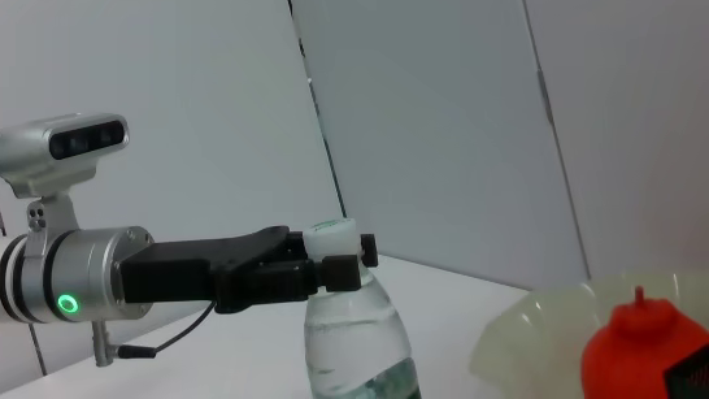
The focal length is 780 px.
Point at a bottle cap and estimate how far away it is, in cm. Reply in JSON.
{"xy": [335, 237], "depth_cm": 43.8}
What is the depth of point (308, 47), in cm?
101.0
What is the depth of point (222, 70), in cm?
97.7
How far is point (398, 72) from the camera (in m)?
0.851
